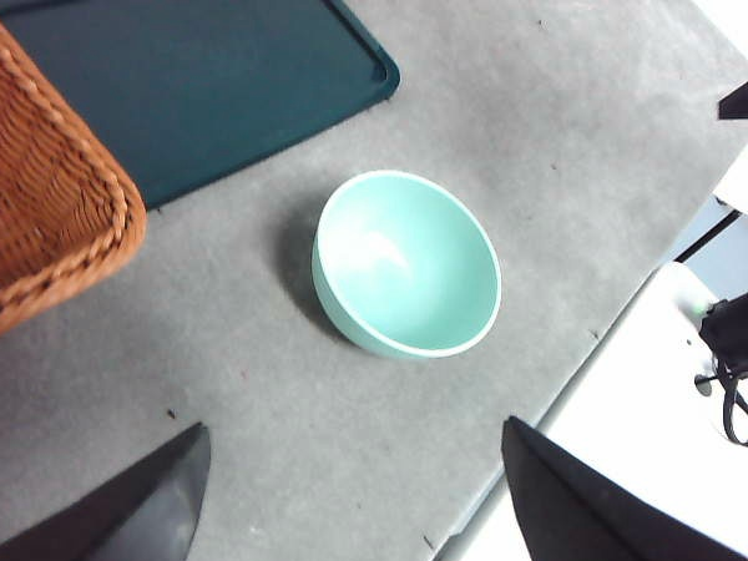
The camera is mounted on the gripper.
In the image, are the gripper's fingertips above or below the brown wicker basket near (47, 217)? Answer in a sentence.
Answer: In the image, the gripper's fingertips are below the brown wicker basket near (47, 217).
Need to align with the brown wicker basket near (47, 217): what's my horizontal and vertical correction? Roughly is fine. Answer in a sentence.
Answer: The alignment correction needed for the brown wicker basket near (47, 217) in the tool frame is 6 inches to the left and 0 inches up.
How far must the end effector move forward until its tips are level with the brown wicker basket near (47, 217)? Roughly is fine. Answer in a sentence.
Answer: The approach-axis offset between the TCP and the brown wicker basket near (47, 217) is 7 inches.
